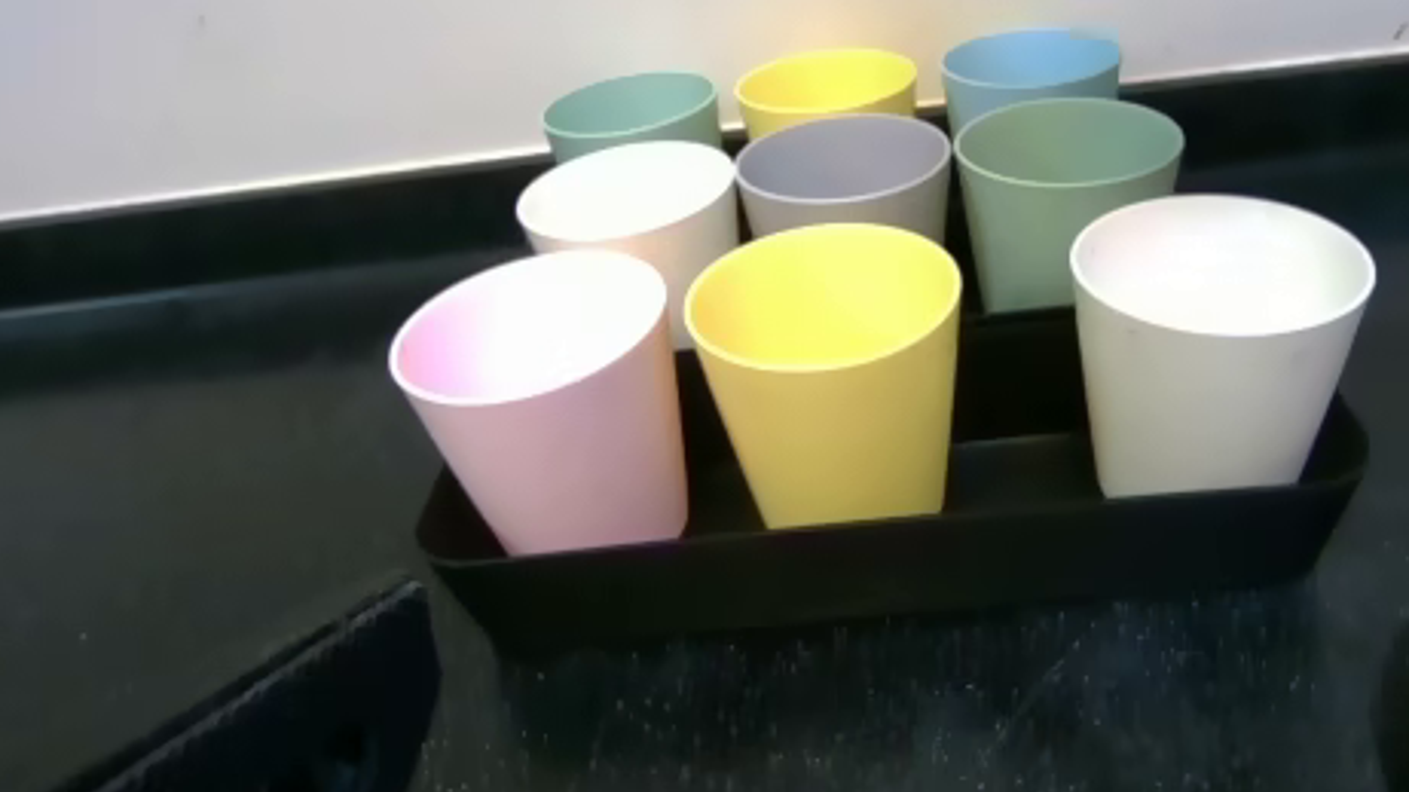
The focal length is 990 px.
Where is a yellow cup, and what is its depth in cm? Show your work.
Pixel: (823, 319)
Endpoints: (816, 228), (845, 520)
Span in pixels = √((845 - 816)² + (520 - 228)²) = 293 px
True span ≈ 8.8 cm
Depth = focal length · true span / span in pixels = 990 · 8.8 / 293 = 29.7 cm
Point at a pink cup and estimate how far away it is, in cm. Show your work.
Pixel: (530, 350)
Endpoints: (520, 260), (552, 548)
Span in pixels = √((552 - 520)² + (548 - 260)²) = 290 px
True span ≈ 8.5 cm
Depth = focal length · true span / span in pixels = 990 · 8.5 / 290 = 29.0 cm
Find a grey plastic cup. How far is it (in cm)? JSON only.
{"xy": [851, 166], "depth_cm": 37.8}
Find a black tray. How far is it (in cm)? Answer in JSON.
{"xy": [1028, 542], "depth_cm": 27.1}
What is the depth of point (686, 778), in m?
0.249
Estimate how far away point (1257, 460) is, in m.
0.264
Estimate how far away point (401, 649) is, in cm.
9.3
